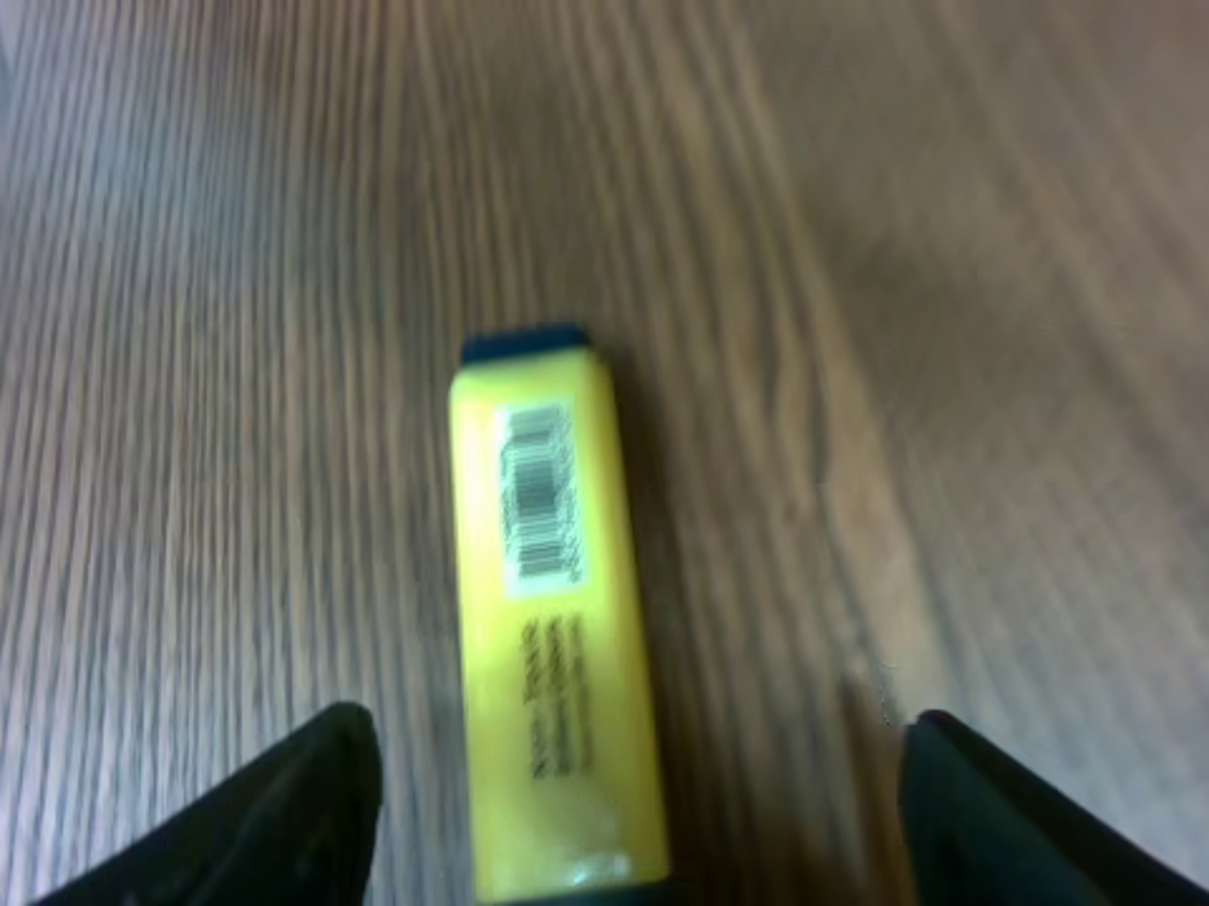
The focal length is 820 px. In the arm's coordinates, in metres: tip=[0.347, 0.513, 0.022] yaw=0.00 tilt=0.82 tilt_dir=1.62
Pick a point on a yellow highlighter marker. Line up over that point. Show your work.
Yellow highlighter marker: pixel (567, 814)
Where the gripper would land: (650, 752)
Gap right in the image ≈ -0.010 m
Gap up in the image ≈ -0.007 m
Image right, in the arm's axes = (cos(yaw), sin(yaw)) = (cos(0.00), sin(0.00)) = (1.000, 0.000)
Image up, in the arm's axes = (-sin(yaw), cos(yaw)) = (0.000, 1.000)
Move = gap right × image right + gap up × image up = -0.010 × (1.000, 0.000) + (-0.007) × (0.000, 1.000) = (-0.010, -0.007) m
New position = tip + move = (0.347, 0.513) + (-0.010, -0.007) = (0.337, 0.506) m
Length of the move = √((-0.010)² + (-0.007)²) = 0.012 m
Lined up before the move (within 0.02 m)? 0.012 < 0.02, so yes
